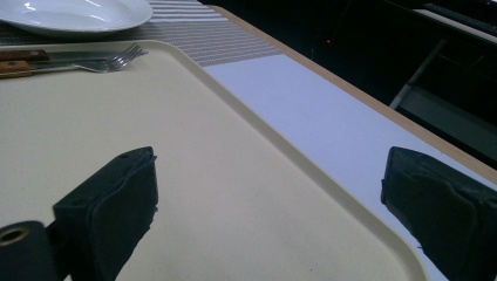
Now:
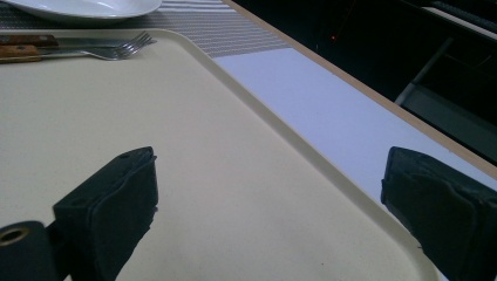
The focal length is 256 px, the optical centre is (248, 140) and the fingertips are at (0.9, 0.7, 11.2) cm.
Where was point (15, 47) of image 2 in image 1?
[7, 63]
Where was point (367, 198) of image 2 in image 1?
[357, 203]
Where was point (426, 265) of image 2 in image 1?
[414, 268]
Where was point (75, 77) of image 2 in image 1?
[66, 91]
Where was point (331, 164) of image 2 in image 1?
[321, 170]
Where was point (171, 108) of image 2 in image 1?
[162, 117]
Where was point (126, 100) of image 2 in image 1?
[116, 111]
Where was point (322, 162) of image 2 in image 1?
[313, 167]
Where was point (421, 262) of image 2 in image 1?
[410, 265]
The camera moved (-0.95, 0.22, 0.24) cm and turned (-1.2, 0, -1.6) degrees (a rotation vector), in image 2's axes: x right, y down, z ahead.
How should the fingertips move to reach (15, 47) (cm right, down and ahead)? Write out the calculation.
Match in image 1: (7, 63)
Lens distortion: small
With the camera's turn undone = (7, 63) rotated by (1.2, 0, 1.6) degrees = (8, 50)
Disparity in x = 8 - 15 = -7 px, too small to triangulate
Estimated depth ≈ 22.0 cm
Right of the camera = (x - centre x) · depth / focal length = (15 - 248) · 22.0 / 256 = -20.0 cm
Down from the camera = (y - centre y) · depth / focal length = (47 - 140) · 22.0 / 256 = -8.0 cm
From the fingertips = (right, down, depth) - fingertips = (-20.0, -8.0, 22.0) - (0.9, 0.7, 11.2) = (-20.9, -8.7, 10.8) cm
If I closed now, would that point be between the fingertips? no
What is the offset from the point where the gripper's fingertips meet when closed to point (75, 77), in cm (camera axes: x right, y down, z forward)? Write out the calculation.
Match in image 1: (66, 91)
Lens distortion: small
With the camera's turn undone = (66, 91) rotated by (1.2, 0, 1.6) degrees = (67, 80)
Disparity in x = 67 - 75 = -8 px, too small to triangulate
Estimated depth ≈ 23.0 cm
Right of the camera ≈ -15.7 cm
Down from the camera ≈ -5.7 cm
From the fingertips = (right, down, depth) - fingertips = (-15.7, -5.7, 23.0) - (0.9, 0.7, 11.2) = (-16.6, -6.4, 11.8) cm
If I closed now, would that point be between the fingertips? no
